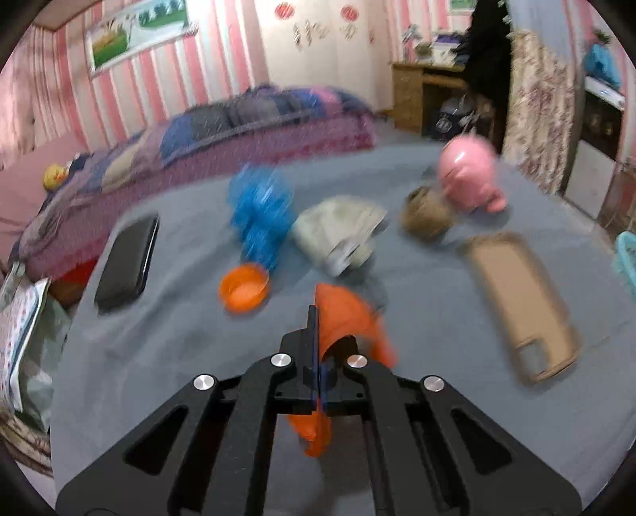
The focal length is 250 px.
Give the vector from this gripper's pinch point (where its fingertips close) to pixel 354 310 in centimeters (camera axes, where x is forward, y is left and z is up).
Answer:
(-1.5, -1.8, 0.7)

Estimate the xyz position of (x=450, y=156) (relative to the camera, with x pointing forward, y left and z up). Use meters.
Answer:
(0.239, -0.154, 0.111)

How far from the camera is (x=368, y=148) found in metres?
1.164

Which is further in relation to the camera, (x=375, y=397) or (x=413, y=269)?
(x=413, y=269)

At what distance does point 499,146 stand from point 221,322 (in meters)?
2.058

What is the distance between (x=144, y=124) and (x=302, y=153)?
2.283 metres

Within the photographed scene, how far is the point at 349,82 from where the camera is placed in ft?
7.311

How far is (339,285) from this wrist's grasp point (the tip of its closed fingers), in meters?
0.070

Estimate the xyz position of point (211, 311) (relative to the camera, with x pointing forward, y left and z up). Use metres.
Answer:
(0.190, 0.090, -0.050)

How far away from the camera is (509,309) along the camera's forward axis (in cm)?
15.0

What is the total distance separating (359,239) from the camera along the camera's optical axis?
20.3 centimetres

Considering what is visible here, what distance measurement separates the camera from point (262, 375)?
7.0cm

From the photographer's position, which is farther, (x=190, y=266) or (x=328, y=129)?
(x=328, y=129)

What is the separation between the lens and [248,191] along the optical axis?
0.716 ft

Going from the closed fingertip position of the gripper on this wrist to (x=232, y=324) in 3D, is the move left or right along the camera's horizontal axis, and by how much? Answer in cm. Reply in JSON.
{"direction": "left", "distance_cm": 6.7}

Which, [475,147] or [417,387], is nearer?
[417,387]

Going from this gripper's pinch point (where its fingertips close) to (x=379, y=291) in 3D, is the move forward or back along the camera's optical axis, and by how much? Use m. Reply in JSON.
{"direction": "forward", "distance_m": 0.058}

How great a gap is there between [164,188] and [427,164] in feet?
3.197

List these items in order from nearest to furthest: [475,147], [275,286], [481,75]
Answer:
[275,286], [475,147], [481,75]

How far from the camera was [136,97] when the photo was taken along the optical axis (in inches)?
67.46

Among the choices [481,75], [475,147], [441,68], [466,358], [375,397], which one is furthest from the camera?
[441,68]

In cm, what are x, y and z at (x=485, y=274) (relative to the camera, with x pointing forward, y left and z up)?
(17.8, -14.7, -1.9)

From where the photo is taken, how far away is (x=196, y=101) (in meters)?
2.135

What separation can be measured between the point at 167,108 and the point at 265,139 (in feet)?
6.923

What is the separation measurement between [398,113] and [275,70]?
1290 mm

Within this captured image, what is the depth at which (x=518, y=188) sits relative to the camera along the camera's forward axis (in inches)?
10.95

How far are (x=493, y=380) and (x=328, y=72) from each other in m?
2.785
